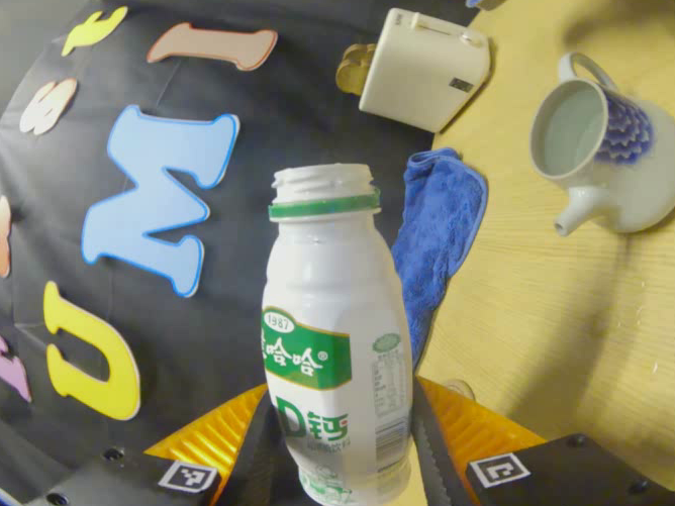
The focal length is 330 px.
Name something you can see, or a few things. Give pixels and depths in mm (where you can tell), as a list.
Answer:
- white-and-blue teapot [613,153]
- white bottle [334,338]: 97 mm

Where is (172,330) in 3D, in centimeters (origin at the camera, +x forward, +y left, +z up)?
(54.3, 31.4, -17.1)

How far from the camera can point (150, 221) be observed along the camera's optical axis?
1.785ft

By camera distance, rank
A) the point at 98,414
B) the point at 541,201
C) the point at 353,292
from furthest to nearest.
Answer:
the point at 98,414 > the point at 541,201 > the point at 353,292

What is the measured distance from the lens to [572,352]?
16.1 cm

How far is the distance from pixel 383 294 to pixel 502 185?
11.86 inches

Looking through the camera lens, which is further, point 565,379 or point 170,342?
point 170,342

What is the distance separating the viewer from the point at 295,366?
10.2 cm

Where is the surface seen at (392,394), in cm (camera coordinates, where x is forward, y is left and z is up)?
(10.9, -2.0, -6.0)

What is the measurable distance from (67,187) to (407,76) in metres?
0.764

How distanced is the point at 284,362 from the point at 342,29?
0.785 meters

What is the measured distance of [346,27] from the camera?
0.578 metres

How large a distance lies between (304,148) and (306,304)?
1.719ft

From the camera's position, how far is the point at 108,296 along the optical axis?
53.9cm

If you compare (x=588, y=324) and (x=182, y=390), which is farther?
(x=182, y=390)

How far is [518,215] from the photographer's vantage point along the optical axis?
0.281 meters

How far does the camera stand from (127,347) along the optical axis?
535 mm

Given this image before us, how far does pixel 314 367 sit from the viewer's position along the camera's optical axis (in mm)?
98
